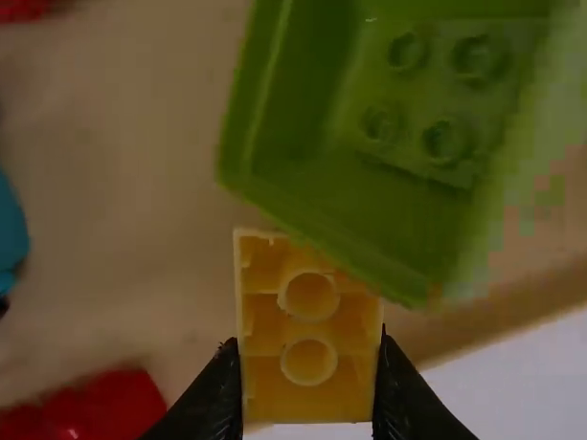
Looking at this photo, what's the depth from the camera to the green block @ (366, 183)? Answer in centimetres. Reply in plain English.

Looks like 8.7 centimetres.

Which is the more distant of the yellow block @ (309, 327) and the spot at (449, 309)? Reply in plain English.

The spot at (449, 309) is further.

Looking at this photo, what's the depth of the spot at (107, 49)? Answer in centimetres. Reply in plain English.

10.0 centimetres from the camera.

